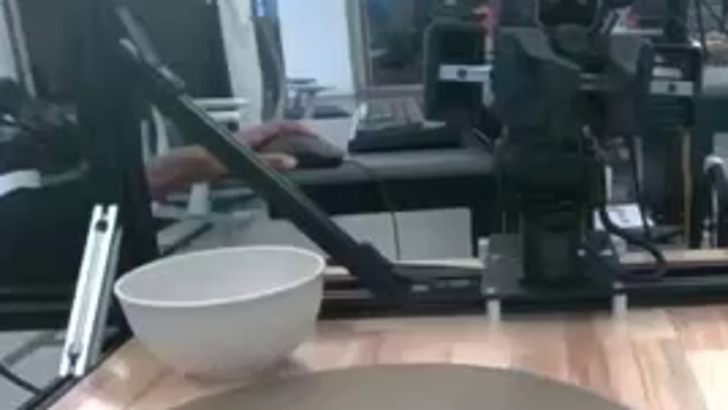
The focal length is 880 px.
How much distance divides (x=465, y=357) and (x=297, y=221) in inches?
8.07

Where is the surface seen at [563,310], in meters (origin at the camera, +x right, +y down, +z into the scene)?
(0.172, 0.091, 0.745)

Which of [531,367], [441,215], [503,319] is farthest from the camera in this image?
[441,215]

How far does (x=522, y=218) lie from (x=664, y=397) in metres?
0.235

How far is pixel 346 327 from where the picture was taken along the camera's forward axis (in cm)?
75.8

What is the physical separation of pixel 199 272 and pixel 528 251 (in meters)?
0.270

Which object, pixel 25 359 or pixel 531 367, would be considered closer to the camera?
pixel 531 367

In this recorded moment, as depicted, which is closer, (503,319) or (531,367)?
(531,367)

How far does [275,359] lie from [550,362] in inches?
8.00

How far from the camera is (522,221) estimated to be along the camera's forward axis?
0.747m

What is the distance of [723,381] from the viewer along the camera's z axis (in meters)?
0.564

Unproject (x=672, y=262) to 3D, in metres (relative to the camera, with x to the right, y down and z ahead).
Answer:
(0.291, 0.052, 0.802)

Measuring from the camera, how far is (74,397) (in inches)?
26.41

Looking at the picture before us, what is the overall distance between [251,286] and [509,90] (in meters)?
0.284

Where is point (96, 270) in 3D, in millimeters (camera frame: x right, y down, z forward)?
(-212, 56, 765)

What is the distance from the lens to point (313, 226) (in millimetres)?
786

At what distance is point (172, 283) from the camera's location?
72.3 cm

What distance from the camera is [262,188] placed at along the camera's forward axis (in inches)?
30.90

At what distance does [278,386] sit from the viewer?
25.30 inches

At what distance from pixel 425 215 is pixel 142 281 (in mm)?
528

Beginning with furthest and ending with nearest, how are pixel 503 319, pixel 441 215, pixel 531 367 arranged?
1. pixel 441 215
2. pixel 503 319
3. pixel 531 367

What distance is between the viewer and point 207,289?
0.734m
